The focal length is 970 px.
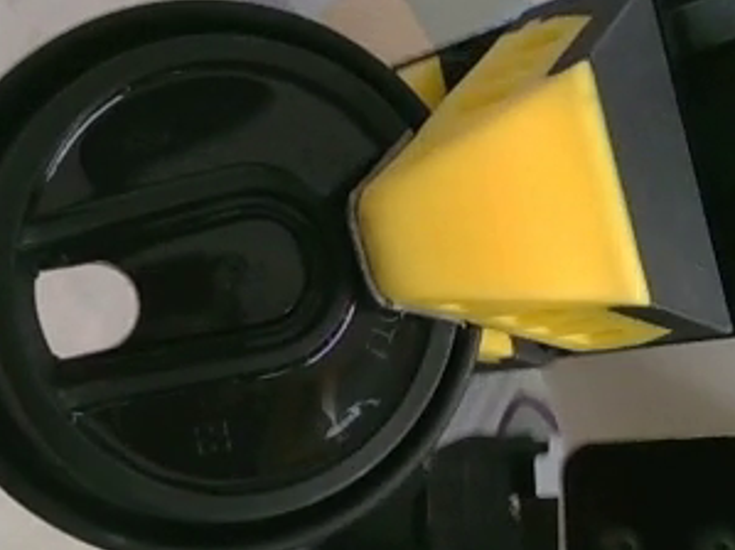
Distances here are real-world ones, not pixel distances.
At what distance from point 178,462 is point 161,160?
0.145ft

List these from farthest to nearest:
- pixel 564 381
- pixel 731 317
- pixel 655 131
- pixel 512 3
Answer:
pixel 512 3 → pixel 564 381 → pixel 731 317 → pixel 655 131

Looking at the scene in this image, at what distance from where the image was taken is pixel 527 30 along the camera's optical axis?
0.165 metres

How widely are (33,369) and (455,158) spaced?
0.064 meters

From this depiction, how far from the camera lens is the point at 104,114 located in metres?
0.135

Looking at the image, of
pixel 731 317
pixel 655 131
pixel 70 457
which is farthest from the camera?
pixel 731 317

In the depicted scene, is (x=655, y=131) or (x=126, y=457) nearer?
(x=126, y=457)

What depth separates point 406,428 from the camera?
0.149 metres

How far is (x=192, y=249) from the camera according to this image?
0.461ft

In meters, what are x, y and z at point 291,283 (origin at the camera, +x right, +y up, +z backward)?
(-0.012, -0.001, -0.143)

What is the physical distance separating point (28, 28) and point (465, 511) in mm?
395

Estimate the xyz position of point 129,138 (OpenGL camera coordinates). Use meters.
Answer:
(-0.035, 0.020, -0.137)

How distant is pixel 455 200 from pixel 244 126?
1.34 inches

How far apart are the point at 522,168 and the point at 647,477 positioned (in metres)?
0.091

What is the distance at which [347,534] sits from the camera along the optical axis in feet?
2.005

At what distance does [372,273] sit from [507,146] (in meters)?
0.025

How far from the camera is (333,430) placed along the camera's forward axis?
0.145m

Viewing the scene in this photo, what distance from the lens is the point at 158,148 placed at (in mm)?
139

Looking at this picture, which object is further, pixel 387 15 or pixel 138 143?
pixel 387 15

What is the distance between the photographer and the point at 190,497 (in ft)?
0.447

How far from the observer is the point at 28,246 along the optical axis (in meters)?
0.131

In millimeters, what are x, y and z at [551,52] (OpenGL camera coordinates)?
(26, 32, -146)

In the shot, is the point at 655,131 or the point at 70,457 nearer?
the point at 70,457
